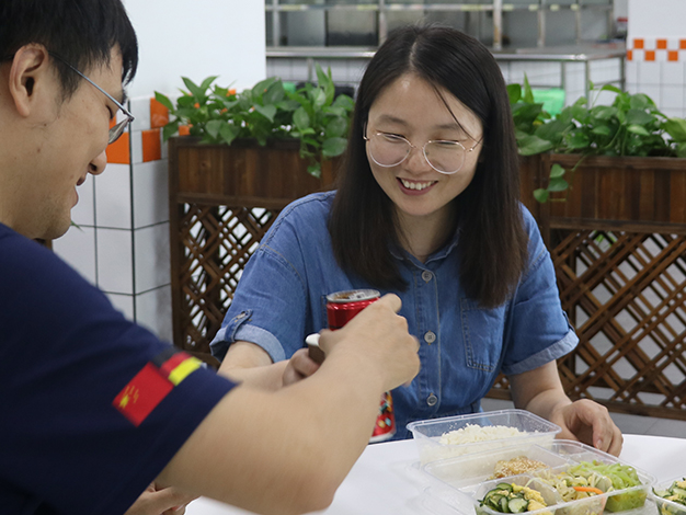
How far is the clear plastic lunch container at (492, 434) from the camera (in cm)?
137.8
